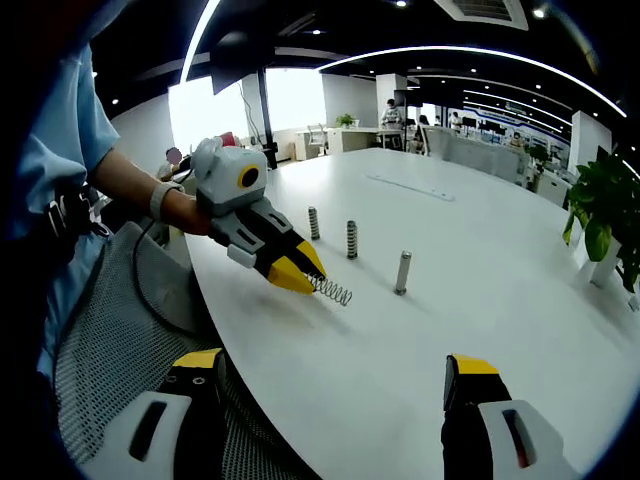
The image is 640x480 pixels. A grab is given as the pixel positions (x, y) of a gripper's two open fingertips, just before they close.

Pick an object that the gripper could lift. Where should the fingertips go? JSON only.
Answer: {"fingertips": [[388, 284], [415, 265]]}

